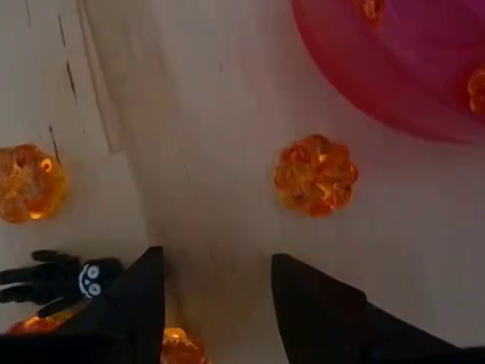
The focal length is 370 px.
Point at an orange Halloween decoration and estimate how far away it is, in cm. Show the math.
Location: (23, 182)
Edges: (16, 146), (28, 218)
Size in pixels = √((28 - 16)² + (218 - 146)²) = 73 px
Real size ≈ 2.1 cm
Depth = focal length × real size / size in pixels = 370 × 2.1 / 73 = 10.6 cm
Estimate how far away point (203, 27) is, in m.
0.110
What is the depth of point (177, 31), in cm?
11.0
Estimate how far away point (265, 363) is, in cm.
11.1
